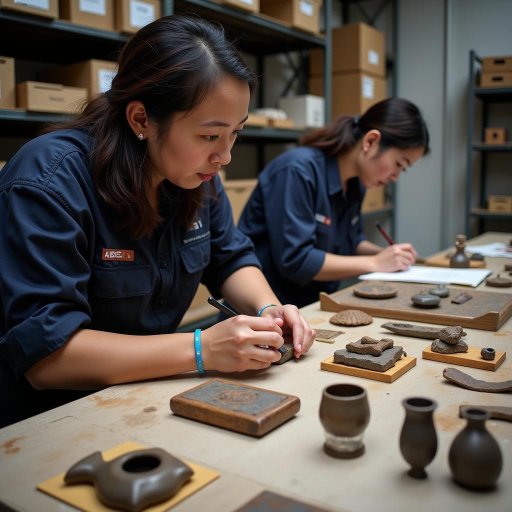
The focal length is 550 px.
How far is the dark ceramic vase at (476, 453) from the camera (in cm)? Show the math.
Endpoints: (476, 407), (476, 490)
Physical size ≈ 10.2 cm
Size in the image = 490 - 407 = 83 px
Distance = focal length × physical size / size in the image = 550 × 10.2 / 83 = 67.6 cm
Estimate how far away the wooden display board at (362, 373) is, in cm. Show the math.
Endpoints: (320, 364), (416, 364)
Physical size ≈ 19.1 cm
Size in the image = 416 - 320 = 96 px
Distance = focal length × physical size / size in the image = 550 × 19.1 / 96 = 109.4 cm
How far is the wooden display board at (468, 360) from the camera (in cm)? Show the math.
Endpoints: (422, 350), (503, 362)
Physical size ≈ 17.0 cm
Size in the image = √((503 - 422)² + (362 - 350)²) = 82 px
Distance = focal length × physical size / size in the image = 550 × 17.0 / 82 = 114.0 cm
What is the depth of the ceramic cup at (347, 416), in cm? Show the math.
Endpoints: (344, 383), (344, 458)
Physical size ≈ 10.3 cm
Size in the image = 458 - 383 = 75 px
Distance = focal length × physical size / size in the image = 550 × 10.3 / 75 = 75.5 cm
